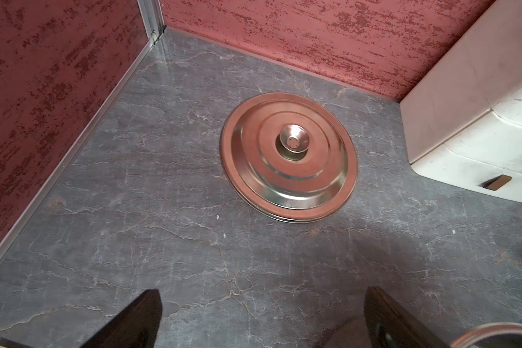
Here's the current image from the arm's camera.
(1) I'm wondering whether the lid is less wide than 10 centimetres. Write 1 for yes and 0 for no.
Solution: 0
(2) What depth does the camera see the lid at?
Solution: 37.5 centimetres
